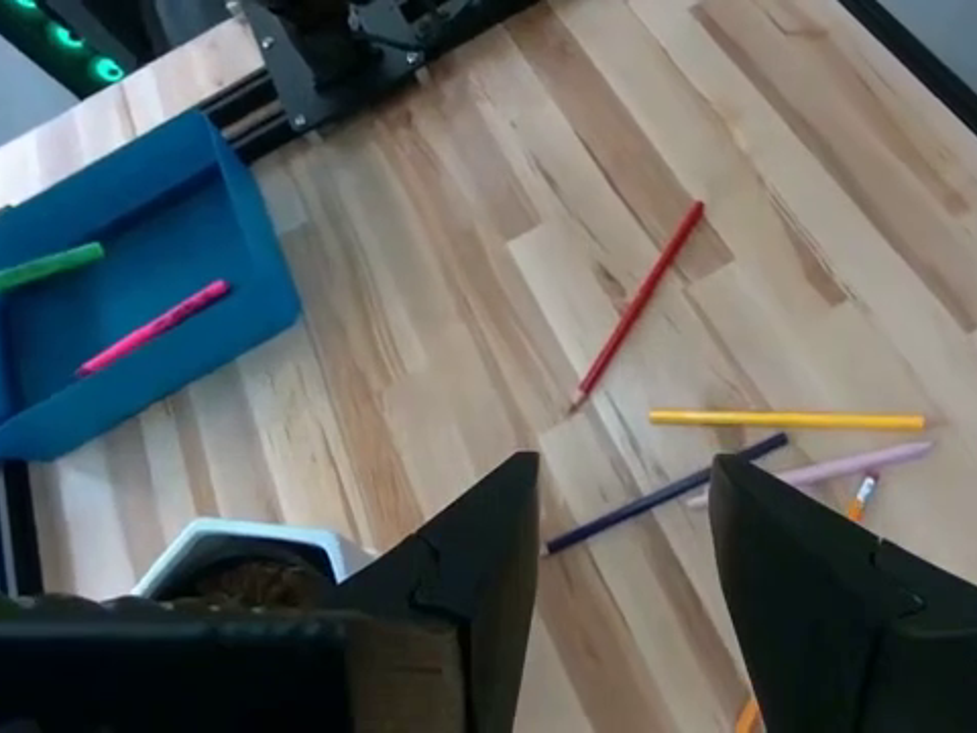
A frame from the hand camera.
To push the dark pencil near [778, 440] toward the gripper, which side of it should your hand go on, right or left, as seen from the camera?
A. left B. right
B
If the left and right halves of the photo were swapped, would the yellow pencil near [841, 420] end up in the right half?
A. yes B. no
B
Which edge of the photo, right or left, is the yellow pencil near [841, 420] nearer to?
A. left B. right
B
